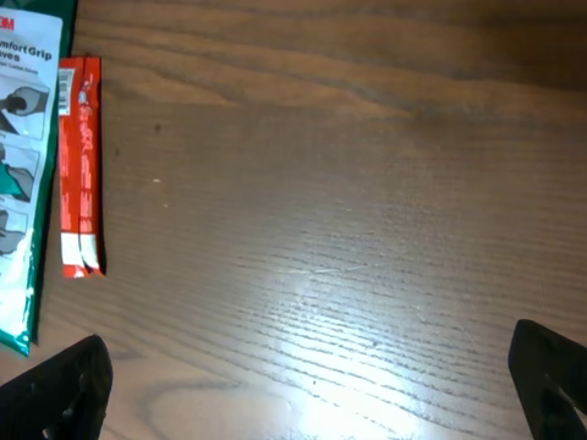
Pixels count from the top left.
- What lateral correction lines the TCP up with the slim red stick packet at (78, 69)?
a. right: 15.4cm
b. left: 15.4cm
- b.
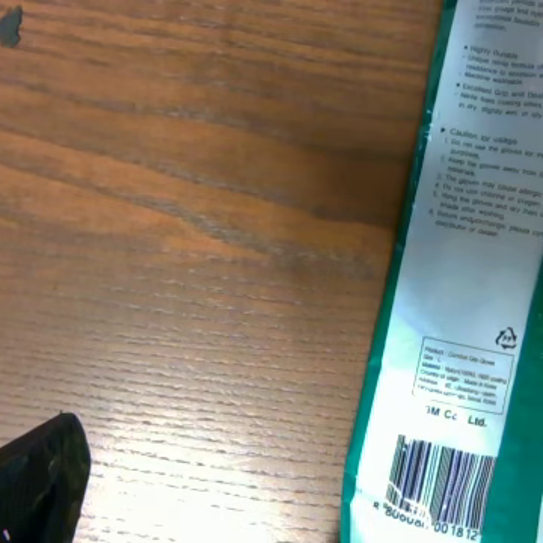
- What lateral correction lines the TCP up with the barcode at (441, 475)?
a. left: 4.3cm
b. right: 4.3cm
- b.
